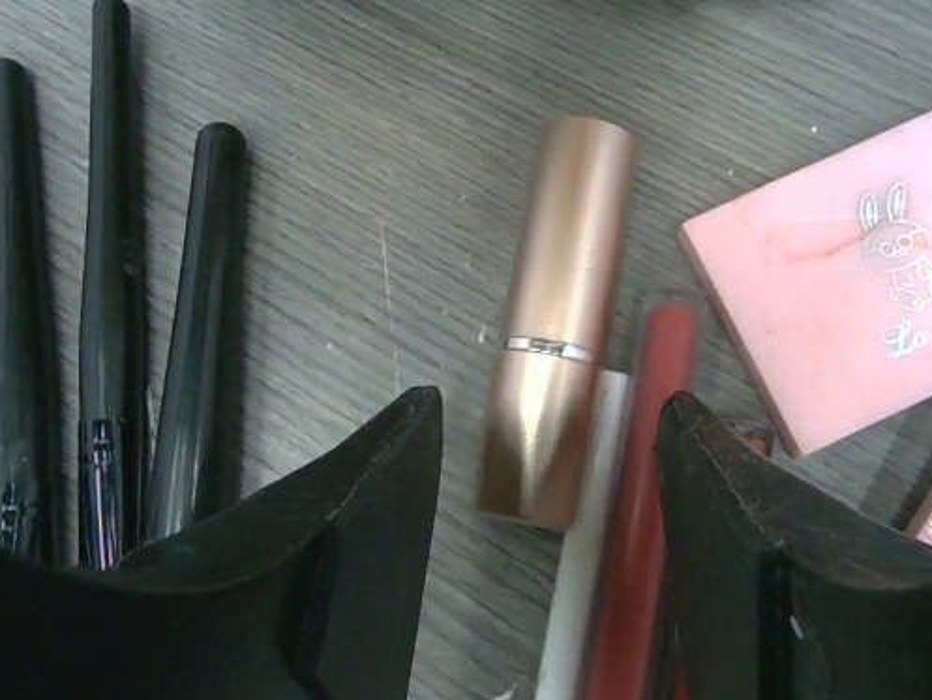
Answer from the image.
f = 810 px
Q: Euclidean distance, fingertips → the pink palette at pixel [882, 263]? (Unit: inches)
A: 2.8
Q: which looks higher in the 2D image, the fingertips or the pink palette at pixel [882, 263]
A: the pink palette at pixel [882, 263]
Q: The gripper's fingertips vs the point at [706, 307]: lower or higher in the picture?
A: lower
